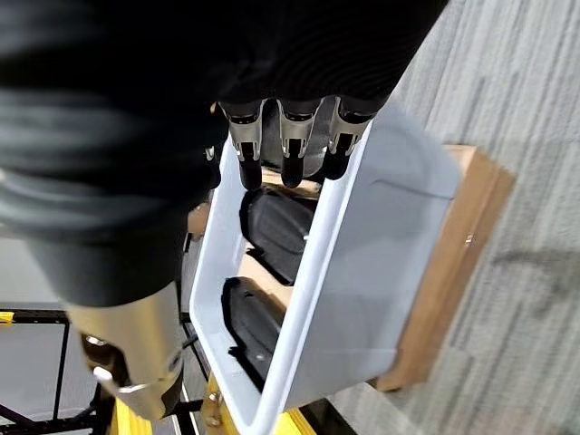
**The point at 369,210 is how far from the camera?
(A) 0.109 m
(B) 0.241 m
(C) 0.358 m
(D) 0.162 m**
(C) 0.358 m

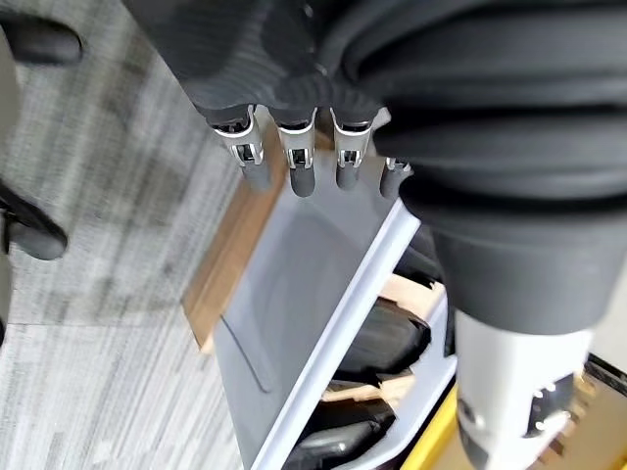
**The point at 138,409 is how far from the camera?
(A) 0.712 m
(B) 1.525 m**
(A) 0.712 m

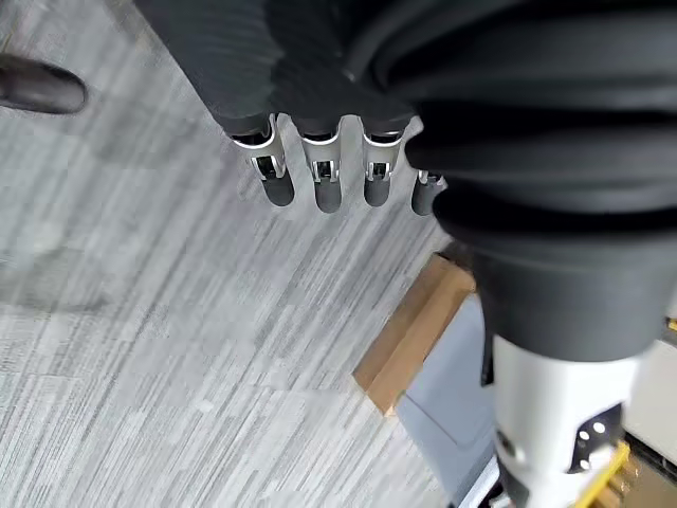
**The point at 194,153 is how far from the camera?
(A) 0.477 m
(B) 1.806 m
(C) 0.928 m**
(A) 0.477 m

